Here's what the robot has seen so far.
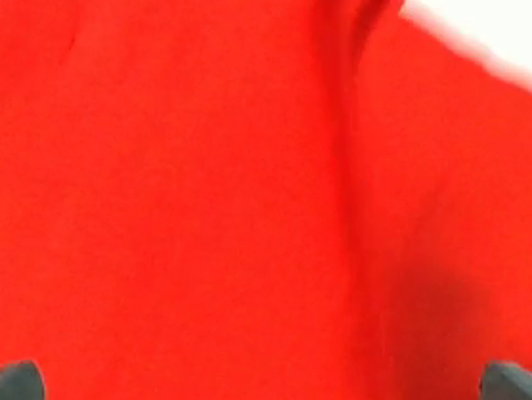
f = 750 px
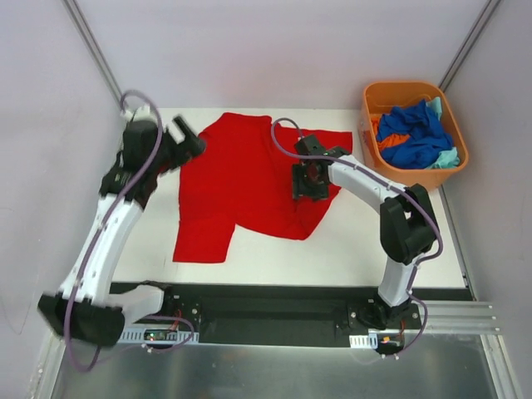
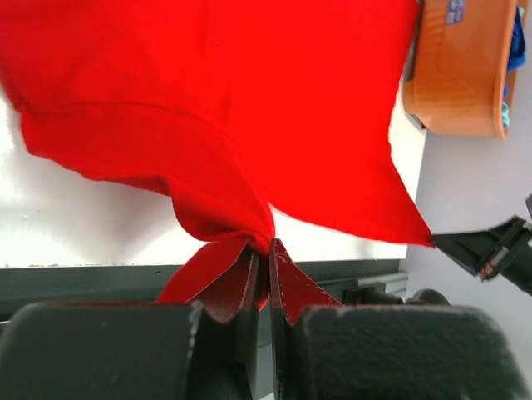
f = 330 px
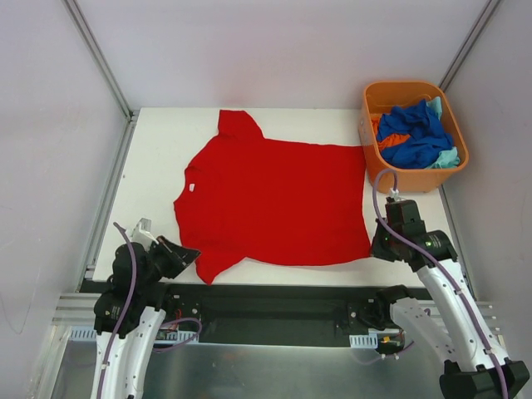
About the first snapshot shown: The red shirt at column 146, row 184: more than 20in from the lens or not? no
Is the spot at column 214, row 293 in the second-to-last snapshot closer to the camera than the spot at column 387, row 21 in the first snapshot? yes
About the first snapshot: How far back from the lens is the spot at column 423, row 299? 19.8in
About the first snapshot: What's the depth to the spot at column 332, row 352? 18.3in
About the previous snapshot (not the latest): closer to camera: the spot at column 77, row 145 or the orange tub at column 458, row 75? the spot at column 77, row 145
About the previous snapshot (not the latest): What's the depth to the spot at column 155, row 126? 9.0in
